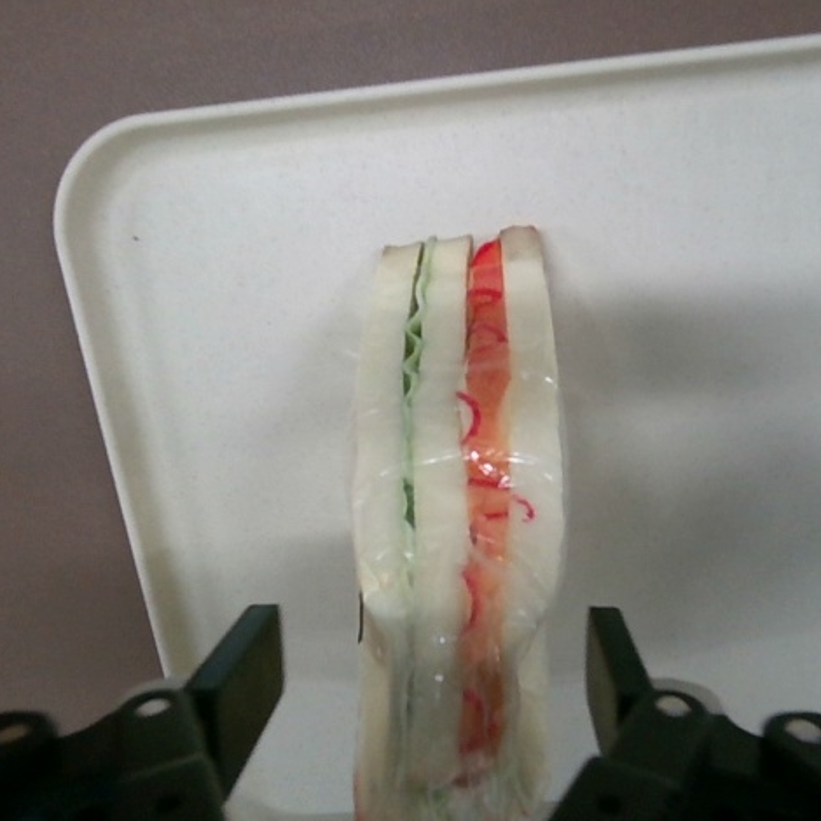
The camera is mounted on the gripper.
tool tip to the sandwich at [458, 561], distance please 3.3 centimetres
